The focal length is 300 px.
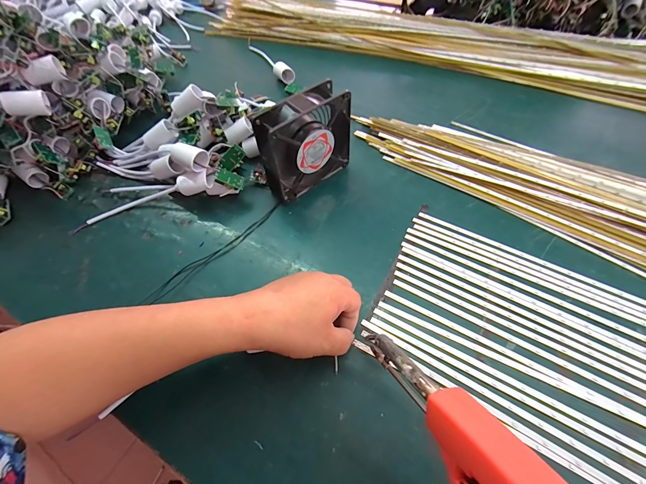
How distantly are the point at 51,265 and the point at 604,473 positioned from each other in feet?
2.028

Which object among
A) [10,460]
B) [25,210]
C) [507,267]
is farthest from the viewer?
[25,210]

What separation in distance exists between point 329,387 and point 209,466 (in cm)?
12.3

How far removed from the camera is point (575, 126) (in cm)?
48.0

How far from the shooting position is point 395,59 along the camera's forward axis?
613 millimetres

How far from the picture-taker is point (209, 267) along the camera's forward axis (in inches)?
14.67

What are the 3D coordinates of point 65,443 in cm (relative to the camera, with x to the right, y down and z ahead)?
(-77.5, 60.7, 90.7)

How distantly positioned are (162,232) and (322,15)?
1.957ft

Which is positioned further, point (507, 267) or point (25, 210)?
point (25, 210)

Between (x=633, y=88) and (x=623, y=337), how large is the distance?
1.537ft

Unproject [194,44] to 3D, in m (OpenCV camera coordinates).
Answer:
(-0.303, -0.465, 0.708)

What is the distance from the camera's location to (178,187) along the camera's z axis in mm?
406

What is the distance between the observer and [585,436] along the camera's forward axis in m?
0.262

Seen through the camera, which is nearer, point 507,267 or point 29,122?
point 507,267

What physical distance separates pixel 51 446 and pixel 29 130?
0.983 metres

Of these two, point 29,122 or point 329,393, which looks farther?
point 29,122

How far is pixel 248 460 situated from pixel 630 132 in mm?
685

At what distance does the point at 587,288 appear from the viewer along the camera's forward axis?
0.336m

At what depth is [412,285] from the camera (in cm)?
34.5

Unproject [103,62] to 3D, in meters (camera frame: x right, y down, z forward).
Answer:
(-0.346, -0.283, 0.475)

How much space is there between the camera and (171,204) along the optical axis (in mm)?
433

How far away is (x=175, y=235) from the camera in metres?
0.403

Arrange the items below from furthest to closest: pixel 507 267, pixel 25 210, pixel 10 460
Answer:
pixel 25 210 → pixel 507 267 → pixel 10 460
